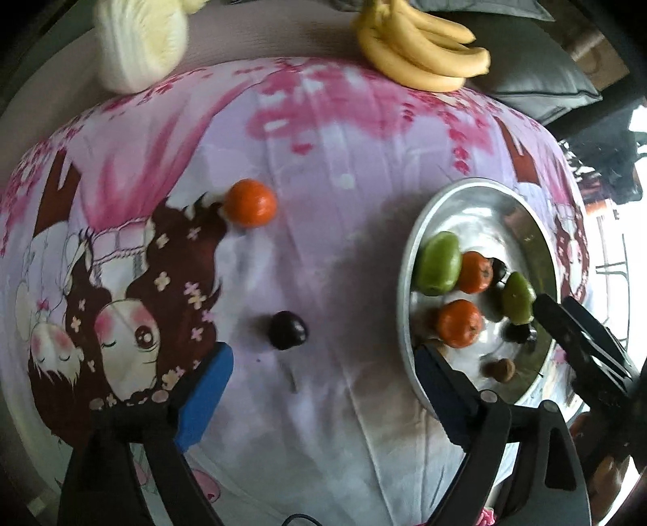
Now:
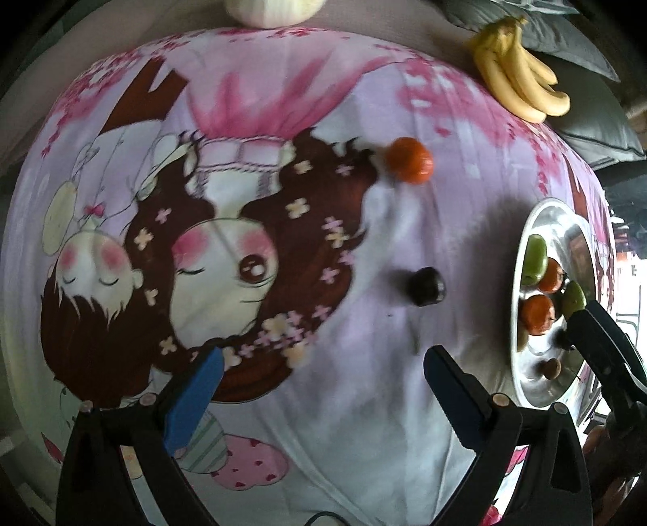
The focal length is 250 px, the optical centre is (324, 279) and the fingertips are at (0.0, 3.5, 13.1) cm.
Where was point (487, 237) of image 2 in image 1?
[370, 253]
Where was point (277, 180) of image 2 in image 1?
[145, 259]
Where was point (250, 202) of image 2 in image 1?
[131, 284]
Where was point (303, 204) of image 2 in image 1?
[165, 276]
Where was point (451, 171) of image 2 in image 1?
[313, 192]
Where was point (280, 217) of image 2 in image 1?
[152, 292]
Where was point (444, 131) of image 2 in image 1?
[304, 147]
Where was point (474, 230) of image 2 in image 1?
[348, 252]
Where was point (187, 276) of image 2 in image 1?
[107, 348]
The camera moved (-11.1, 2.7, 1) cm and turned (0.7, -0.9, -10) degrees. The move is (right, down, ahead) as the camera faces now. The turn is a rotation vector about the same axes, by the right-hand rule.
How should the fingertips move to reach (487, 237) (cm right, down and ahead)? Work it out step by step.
Same point in image 1: (370, 253)
Lens distortion: too large to triangulate
Depth by eye: about 19.4 cm
Right of the camera: about 15.2 cm
Down from the camera: about -3.9 cm
Offset = (right, down, depth) - fingertips = (15.2, -3.9, 19.4) - (0.0, 3.5, 13.1) = (15.2, -7.4, 6.3) cm
Between the fingers? no
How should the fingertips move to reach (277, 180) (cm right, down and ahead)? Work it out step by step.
Same point in image 1: (145, 259)
Lens distortion: too large to triangulate
Depth by eye: about 15.9 cm
Right of the camera: about -3.2 cm
Down from the camera: about -6.8 cm
Offset = (right, down, depth) - fingertips = (-3.2, -6.8, 15.9) - (0.0, 3.5, 13.1) = (-3.2, -10.3, 2.8) cm
Between the fingers? no
